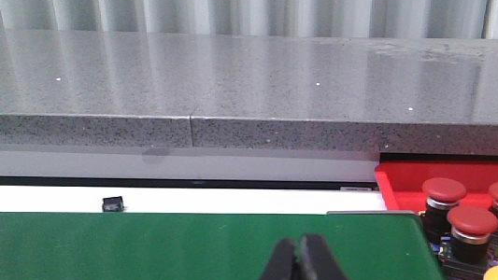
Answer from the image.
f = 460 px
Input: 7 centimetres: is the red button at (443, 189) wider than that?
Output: no
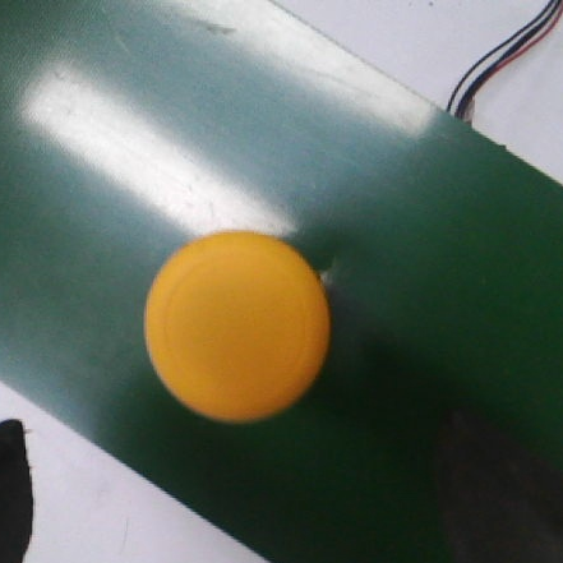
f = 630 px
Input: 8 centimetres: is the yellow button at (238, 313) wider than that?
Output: no
